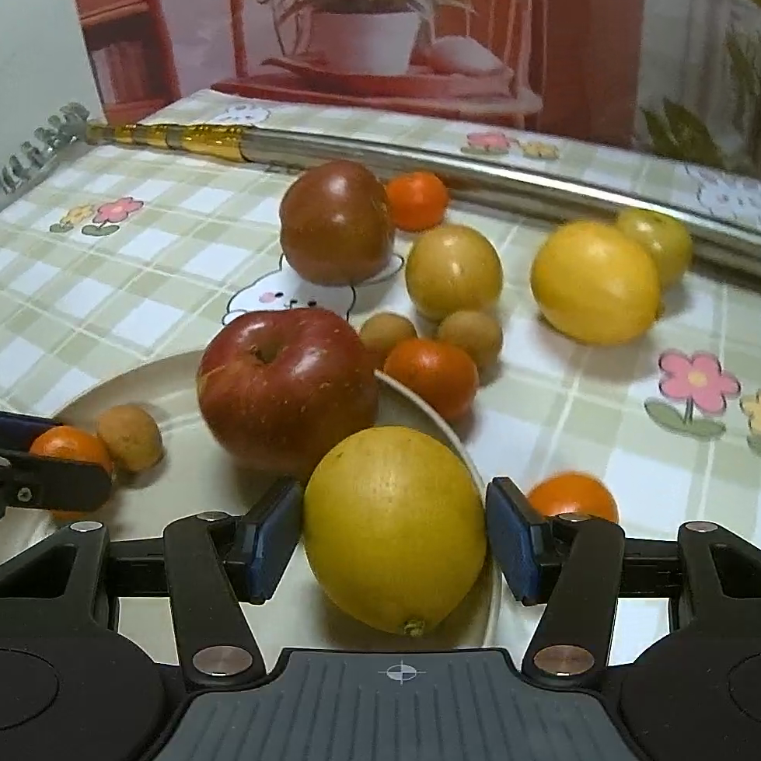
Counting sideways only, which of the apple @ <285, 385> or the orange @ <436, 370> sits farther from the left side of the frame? the orange
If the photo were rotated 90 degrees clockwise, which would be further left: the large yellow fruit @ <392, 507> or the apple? the large yellow fruit
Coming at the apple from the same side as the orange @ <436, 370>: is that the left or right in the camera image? right
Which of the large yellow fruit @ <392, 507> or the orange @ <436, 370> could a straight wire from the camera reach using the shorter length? the large yellow fruit
